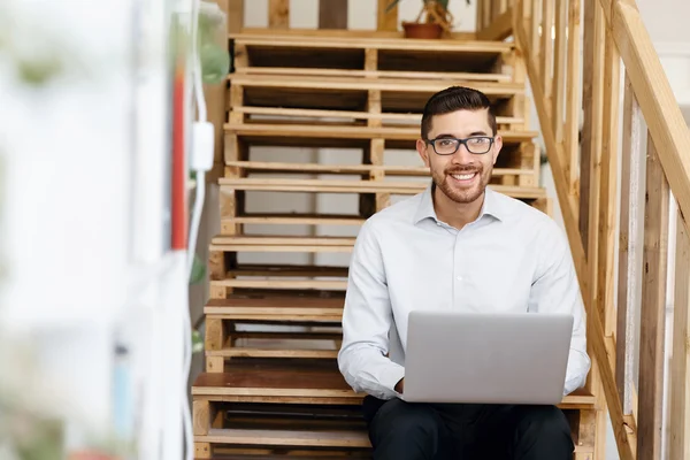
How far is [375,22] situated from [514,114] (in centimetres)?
176

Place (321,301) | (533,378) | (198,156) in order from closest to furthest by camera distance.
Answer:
1. (198,156)
2. (533,378)
3. (321,301)

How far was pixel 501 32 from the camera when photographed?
3.45 meters

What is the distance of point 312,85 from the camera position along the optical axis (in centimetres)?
288

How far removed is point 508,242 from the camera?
204 cm

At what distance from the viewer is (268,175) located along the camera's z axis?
4.08 m

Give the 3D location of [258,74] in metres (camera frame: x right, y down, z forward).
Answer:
(-0.31, -0.55, 3.00)

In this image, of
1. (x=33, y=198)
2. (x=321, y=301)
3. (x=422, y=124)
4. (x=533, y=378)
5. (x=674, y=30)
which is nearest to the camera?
(x=33, y=198)

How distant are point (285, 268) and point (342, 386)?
1032 millimetres

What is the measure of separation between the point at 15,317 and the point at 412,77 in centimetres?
271

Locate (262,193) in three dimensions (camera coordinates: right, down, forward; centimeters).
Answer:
(-41, -18, 430)

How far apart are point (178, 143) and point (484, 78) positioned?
95.2 inches

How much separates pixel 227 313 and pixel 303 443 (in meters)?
0.43

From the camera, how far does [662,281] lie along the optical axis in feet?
6.00

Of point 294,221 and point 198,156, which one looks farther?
point 294,221

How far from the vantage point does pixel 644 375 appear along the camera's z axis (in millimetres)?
1872

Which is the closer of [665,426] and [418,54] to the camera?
[665,426]

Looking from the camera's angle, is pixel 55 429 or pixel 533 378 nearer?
pixel 55 429

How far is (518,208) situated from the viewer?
2.09 meters

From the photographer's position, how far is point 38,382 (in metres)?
0.48

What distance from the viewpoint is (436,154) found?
77.2 inches

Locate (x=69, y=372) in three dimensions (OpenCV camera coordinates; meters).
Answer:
(-0.16, 0.08, 0.49)

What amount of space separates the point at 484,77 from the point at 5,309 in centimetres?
267
